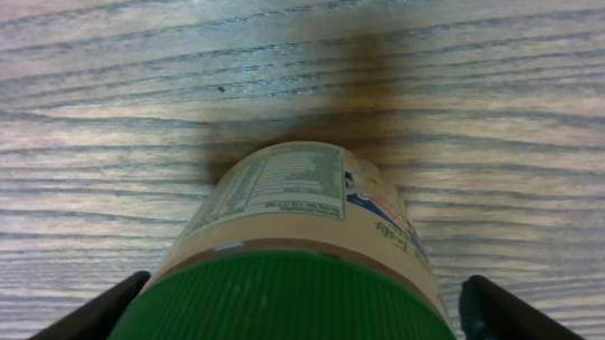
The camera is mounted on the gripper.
measured depth of the spot at (338, 112): 11 centimetres
camera-to-spot at (499, 333) distance: 8 centimetres
the spot at (454, 83) distance from lens: 11 centimetres
the spot at (76, 222) distance to camera: 13 centimetres
the spot at (28, 128) depth: 12 centimetres
the spot at (299, 107) z-depth: 11 centimetres
